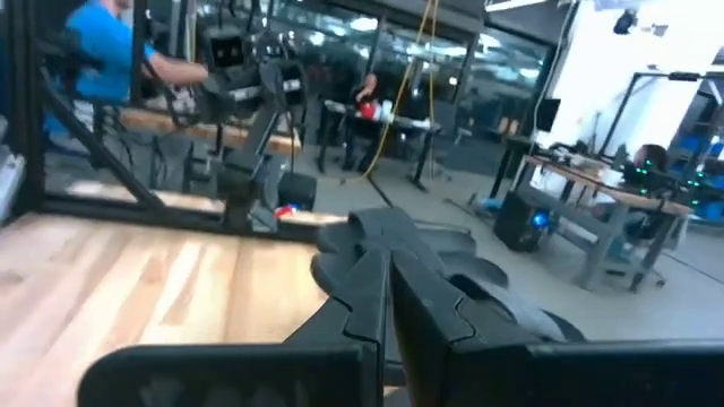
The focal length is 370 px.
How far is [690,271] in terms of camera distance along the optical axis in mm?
3849

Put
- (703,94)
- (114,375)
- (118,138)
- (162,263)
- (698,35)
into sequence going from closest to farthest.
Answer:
(114,375) → (162,263) → (118,138) → (703,94) → (698,35)

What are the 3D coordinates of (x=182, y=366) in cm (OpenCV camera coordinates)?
(-1.7, 1.6, 3.4)

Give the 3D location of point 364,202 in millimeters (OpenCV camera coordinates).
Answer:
(50, 15, 3831)

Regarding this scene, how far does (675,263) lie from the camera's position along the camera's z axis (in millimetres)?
3976

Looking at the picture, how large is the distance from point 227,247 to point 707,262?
5.259 meters

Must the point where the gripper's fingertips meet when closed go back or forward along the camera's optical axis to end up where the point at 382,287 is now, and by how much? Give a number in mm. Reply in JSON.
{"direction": "back", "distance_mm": 30}

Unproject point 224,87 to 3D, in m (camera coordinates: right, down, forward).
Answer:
(-0.174, -0.146, 0.472)

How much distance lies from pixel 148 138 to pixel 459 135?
434.0 cm

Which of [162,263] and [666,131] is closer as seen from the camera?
[162,263]

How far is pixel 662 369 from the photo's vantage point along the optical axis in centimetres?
3.6

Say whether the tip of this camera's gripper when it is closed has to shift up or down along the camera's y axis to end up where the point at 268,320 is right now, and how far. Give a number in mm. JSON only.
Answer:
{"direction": "down", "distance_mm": 159}

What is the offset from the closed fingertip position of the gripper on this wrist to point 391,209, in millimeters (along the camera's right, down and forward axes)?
(32, -7, 387)

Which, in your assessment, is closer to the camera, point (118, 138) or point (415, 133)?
point (118, 138)

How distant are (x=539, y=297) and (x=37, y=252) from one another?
285.7 centimetres

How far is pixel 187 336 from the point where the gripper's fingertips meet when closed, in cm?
46.8

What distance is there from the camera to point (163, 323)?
0.489 m

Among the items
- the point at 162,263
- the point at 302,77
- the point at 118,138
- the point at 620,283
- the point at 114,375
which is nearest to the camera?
the point at 114,375

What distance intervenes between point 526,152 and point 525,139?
0.457 ft

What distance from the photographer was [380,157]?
512.1 centimetres

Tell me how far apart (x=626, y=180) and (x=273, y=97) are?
3.530 m

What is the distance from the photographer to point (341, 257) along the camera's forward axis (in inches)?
16.21

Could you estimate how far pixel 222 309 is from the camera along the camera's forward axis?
545 mm

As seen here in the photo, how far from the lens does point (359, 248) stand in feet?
1.360

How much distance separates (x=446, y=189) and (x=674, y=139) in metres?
2.489

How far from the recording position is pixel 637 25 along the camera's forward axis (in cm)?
452.0

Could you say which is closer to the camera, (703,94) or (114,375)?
(114,375)
